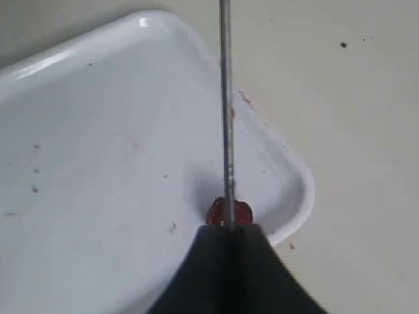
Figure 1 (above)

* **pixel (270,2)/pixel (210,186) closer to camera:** pixel (210,186)
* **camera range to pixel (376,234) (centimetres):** 28
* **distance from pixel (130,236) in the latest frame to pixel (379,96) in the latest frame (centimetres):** 19
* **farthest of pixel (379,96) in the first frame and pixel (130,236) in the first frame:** pixel (379,96) in the first frame
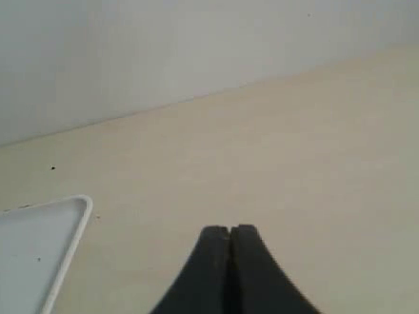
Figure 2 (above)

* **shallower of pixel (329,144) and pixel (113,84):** pixel (329,144)
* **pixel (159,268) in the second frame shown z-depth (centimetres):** 41
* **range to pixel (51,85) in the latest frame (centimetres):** 66
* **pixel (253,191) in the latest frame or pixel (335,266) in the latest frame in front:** pixel (335,266) in the latest frame
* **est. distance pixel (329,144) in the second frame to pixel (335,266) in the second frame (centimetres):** 17
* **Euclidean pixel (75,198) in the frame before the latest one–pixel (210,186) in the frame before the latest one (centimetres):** 8
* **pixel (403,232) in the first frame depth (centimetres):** 28
